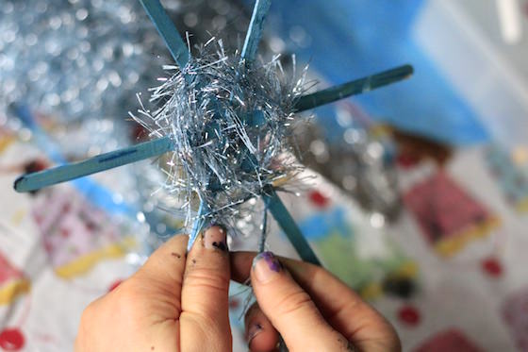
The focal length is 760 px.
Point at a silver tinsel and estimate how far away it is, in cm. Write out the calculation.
Position in the image: (223, 127)
Endpoints: (214, 216), (222, 42)
Apparent span = √((222 - 214)² + (216 - 42)²) = 174 px
Actual span ≈ 5.8 cm
Depth = focal length × actual span / apparent span = 760 × 5.8 / 174 = 25.3 cm
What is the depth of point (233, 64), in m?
0.26
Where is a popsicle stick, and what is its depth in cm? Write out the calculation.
Position in the image: (93, 165)
Endpoints: (14, 186), (173, 144)
Apparent span = √((173 - 14)² + (186 - 144)²) = 164 px
Actual span ≈ 5.2 cm
Depth = focal length × actual span / apparent span = 760 × 5.2 / 164 = 24.1 cm
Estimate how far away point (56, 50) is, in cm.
36.2
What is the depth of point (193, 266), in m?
0.26
